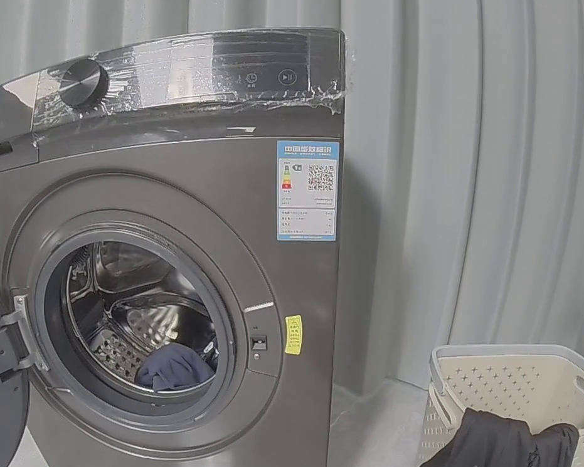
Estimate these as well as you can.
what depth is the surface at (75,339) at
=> I'd estimate 18.9 in.
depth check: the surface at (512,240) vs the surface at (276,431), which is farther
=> The surface at (512,240) is farther.
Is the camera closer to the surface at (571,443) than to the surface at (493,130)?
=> Yep.
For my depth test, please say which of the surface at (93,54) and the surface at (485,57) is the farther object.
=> The surface at (485,57) is further away.
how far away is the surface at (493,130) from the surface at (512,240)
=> I get 12.8 in.
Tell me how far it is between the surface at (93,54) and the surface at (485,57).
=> Looks like 37.3 in.
